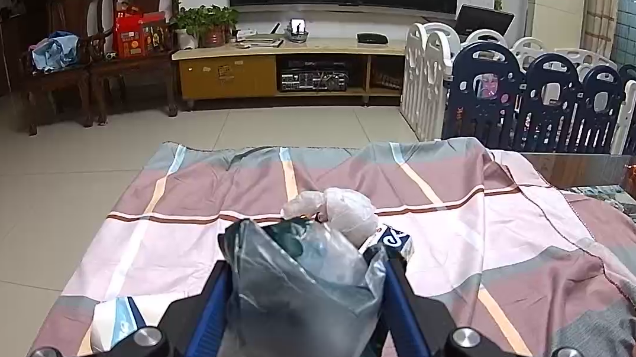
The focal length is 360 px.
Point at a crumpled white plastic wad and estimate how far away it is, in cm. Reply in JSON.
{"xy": [338, 212], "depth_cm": 38.8}
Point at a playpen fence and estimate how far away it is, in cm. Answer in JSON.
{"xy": [545, 94], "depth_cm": 143.3}
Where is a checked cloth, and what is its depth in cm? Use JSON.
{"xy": [439, 224], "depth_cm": 44.5}
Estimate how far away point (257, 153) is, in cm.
60.7
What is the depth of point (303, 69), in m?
2.23
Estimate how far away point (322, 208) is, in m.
0.40
